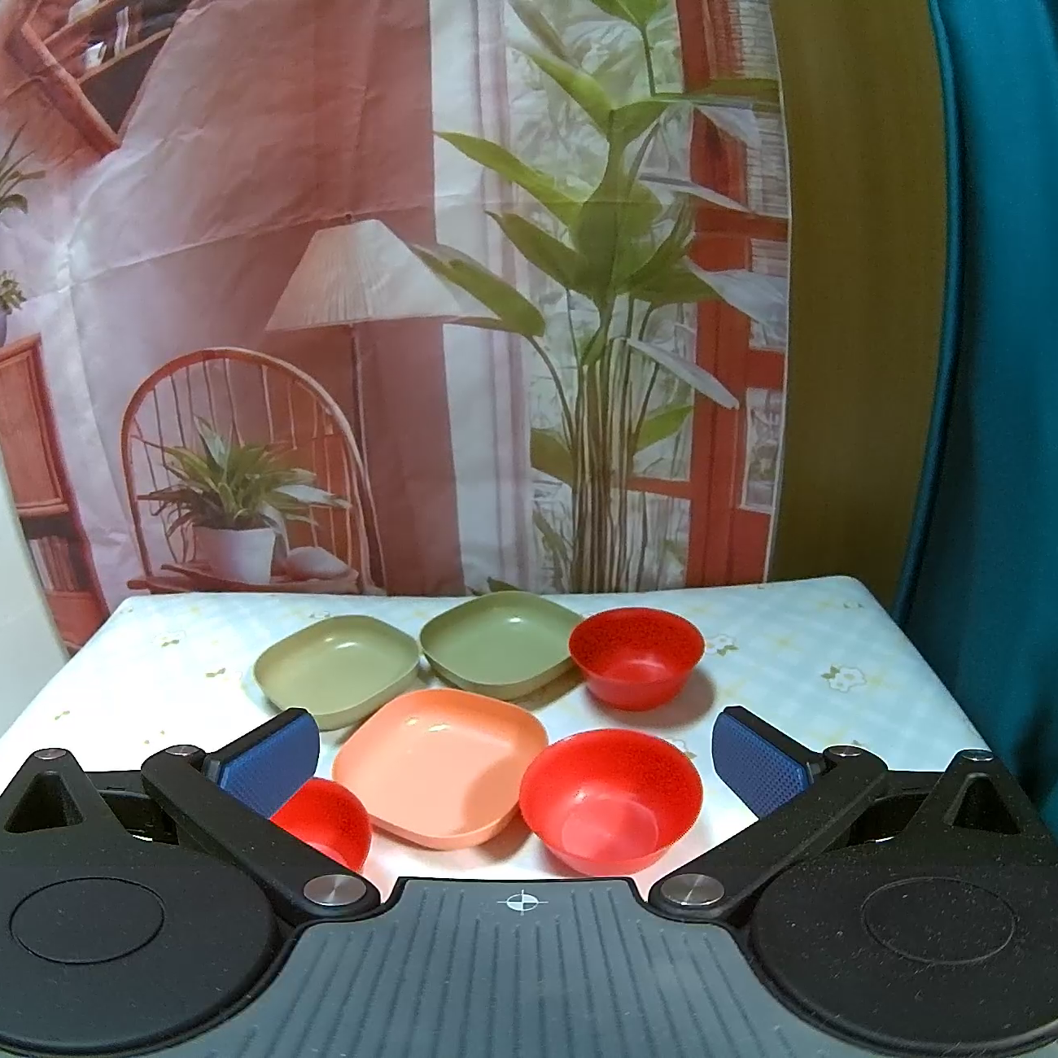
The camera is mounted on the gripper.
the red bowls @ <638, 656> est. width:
11.3 centimetres.
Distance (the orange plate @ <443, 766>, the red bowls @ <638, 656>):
21.1 centimetres.
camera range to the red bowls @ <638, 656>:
55.9 centimetres.
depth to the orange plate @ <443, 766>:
45.9 centimetres.
